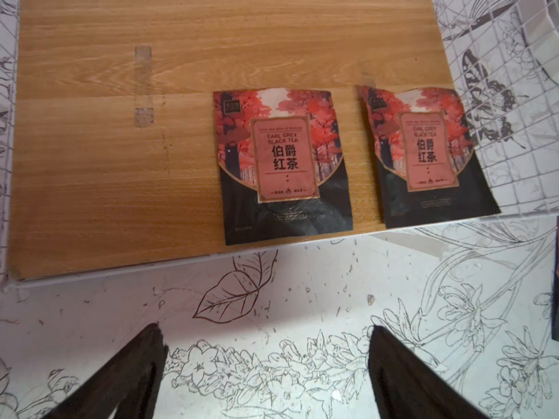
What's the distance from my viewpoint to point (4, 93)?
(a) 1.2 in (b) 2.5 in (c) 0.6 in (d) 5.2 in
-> d
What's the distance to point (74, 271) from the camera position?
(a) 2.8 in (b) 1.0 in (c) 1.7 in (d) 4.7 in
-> d
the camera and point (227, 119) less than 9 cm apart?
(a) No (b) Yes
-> a
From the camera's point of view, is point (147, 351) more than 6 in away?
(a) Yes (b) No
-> b
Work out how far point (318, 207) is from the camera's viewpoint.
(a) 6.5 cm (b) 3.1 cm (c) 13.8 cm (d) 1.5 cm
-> c
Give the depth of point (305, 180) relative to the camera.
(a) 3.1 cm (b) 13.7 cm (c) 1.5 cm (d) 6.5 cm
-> b
